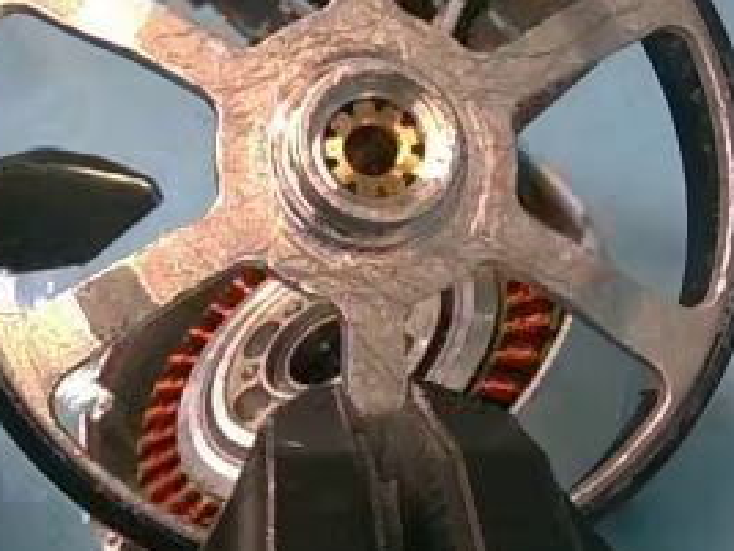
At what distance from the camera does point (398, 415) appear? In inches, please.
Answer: 3.8 in
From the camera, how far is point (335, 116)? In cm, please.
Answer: 10.1 cm
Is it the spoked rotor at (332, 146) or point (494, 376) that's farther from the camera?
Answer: point (494, 376)
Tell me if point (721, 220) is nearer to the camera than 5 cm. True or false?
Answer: false
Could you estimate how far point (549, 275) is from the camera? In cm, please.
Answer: 10.5 cm
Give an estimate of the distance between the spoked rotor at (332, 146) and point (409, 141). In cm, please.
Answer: 0.7 cm
